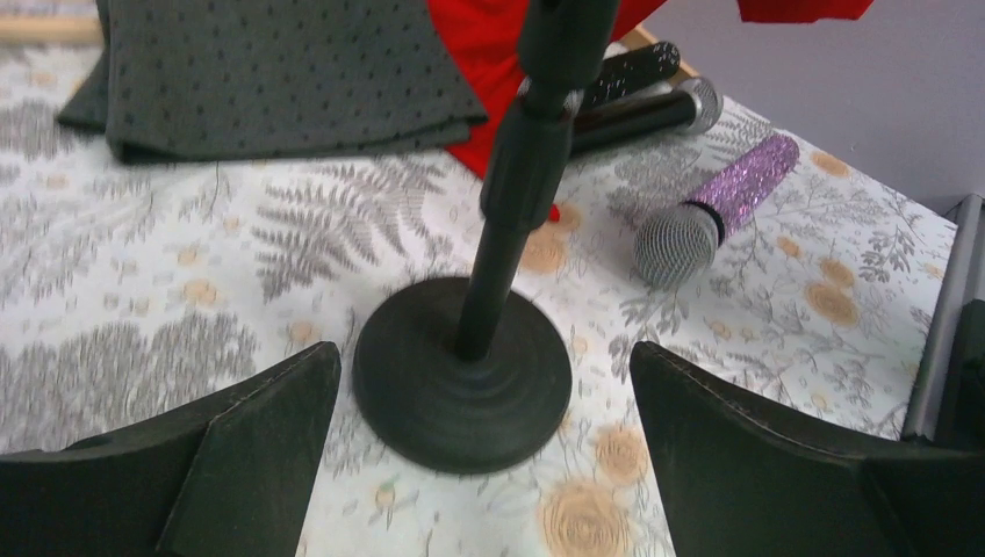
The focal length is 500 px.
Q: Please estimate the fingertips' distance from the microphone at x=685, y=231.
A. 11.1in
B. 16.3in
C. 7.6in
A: C.
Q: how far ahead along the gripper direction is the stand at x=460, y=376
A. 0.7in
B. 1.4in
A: B.
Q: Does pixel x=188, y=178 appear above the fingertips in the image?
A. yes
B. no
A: A.
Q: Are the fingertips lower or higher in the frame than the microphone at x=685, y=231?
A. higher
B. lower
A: B.
